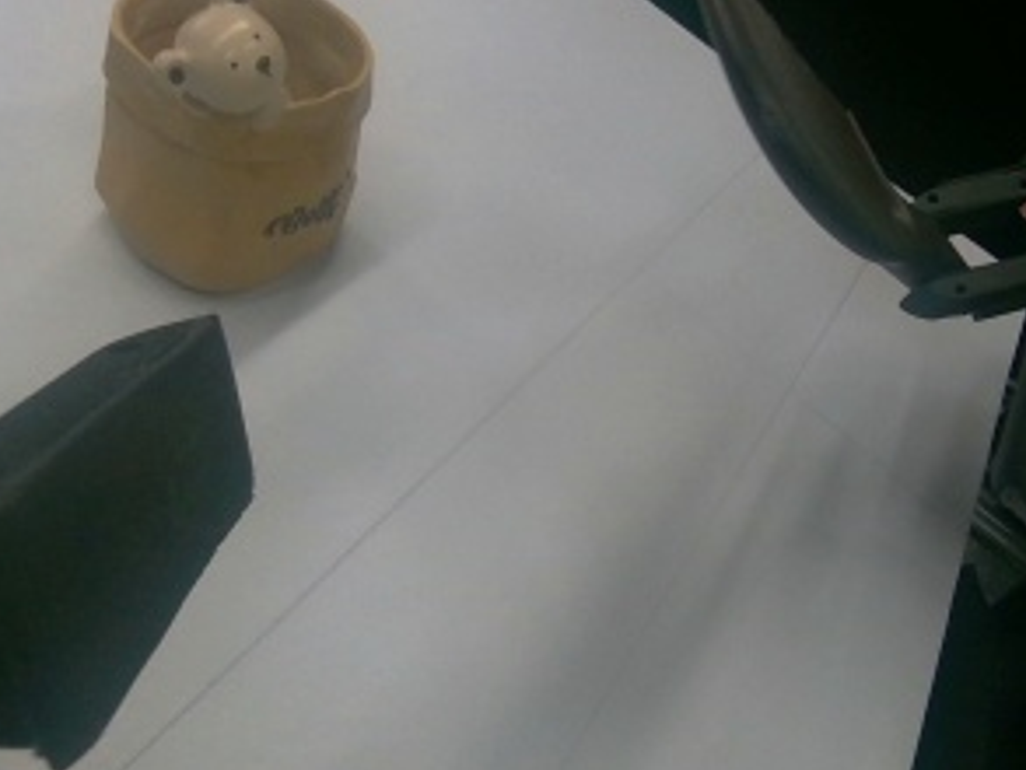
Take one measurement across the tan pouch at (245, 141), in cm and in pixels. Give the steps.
Real size: about 7.7 cm
Edge pixels: (103, 141), (355, 141)
Apparent size = 355 - 103 = 252 px
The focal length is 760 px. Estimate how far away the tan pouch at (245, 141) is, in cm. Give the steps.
Depth = focal length * real size / apparent size = 760 * 7.7 / 252 = 23.2 cm
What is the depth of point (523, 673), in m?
0.239
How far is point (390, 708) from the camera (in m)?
0.218
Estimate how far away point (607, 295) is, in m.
0.350
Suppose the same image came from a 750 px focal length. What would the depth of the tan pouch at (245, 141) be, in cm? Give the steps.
Depth = focal length * real size / apparent size = 750 * 7.7 / 252 = 22.9 cm
